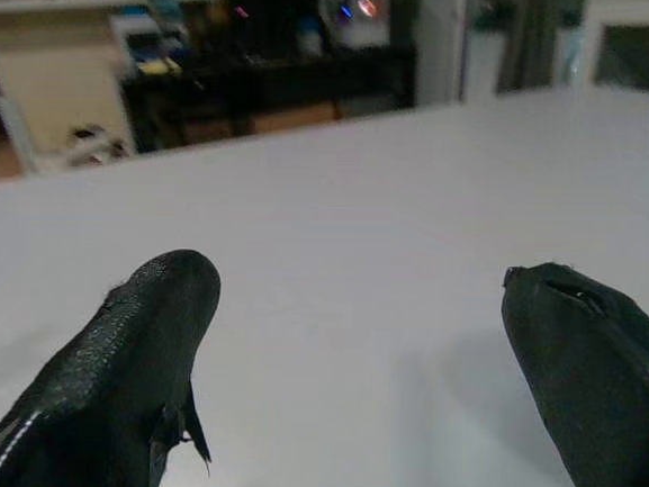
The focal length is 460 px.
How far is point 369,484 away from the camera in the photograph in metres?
0.180

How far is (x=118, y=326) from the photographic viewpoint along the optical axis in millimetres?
67

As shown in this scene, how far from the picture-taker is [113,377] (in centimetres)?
6.2

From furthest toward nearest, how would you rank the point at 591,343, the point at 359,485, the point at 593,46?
the point at 593,46
the point at 359,485
the point at 591,343

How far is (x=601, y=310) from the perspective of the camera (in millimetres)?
75

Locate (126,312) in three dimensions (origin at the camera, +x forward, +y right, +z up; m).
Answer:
(0.071, -0.031, -0.011)

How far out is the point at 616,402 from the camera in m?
0.067

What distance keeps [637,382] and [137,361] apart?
7.0 cm

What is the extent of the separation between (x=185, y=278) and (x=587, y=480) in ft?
0.250

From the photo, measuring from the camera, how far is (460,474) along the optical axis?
7.15 inches

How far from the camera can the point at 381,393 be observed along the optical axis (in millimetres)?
223

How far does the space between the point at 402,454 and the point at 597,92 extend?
0.901 metres

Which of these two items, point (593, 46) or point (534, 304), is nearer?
point (534, 304)

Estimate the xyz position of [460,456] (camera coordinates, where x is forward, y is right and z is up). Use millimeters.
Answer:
(189, 56, -87)

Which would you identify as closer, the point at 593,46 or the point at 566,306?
the point at 566,306

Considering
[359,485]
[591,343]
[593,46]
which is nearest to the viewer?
[591,343]

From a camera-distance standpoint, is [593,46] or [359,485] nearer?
[359,485]

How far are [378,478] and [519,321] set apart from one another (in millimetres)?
117

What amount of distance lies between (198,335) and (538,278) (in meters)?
0.069

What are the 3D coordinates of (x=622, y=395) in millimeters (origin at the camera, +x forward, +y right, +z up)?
(66, 43, -22)

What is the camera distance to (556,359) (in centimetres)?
8.1

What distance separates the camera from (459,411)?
0.685 ft
